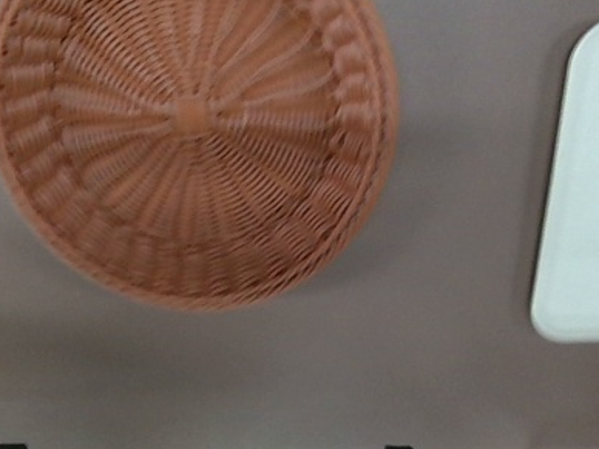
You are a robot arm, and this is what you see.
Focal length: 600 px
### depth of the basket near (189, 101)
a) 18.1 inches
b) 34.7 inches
a)

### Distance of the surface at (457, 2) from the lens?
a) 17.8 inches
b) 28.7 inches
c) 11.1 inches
a)

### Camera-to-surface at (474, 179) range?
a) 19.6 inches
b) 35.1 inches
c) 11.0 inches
a)

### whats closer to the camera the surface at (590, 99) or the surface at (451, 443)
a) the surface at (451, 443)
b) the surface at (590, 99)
b)

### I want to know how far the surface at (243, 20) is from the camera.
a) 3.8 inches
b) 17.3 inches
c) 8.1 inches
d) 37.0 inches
b)

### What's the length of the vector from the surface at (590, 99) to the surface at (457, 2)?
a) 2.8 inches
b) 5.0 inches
b)

